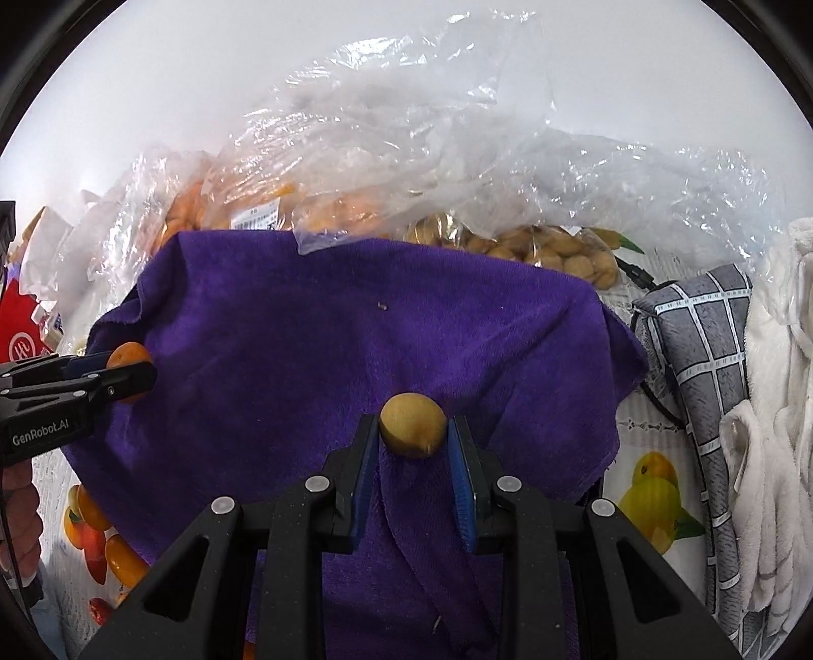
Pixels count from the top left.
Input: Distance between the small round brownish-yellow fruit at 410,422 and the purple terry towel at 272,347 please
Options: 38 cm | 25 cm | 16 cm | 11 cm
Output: 11 cm
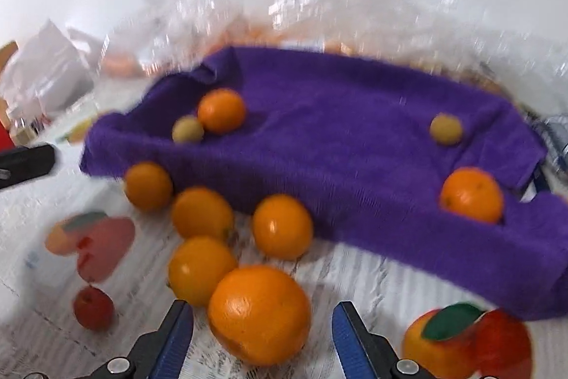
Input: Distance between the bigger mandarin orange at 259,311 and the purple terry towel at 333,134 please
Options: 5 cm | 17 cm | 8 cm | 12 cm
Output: 17 cm
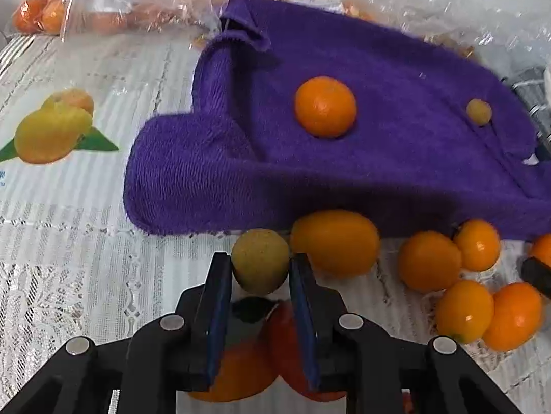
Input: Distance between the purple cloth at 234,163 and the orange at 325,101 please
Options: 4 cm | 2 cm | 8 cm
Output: 8 cm
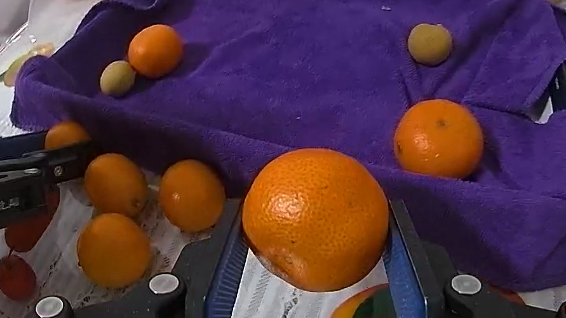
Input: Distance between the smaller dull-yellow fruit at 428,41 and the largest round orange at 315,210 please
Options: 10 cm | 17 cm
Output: 17 cm
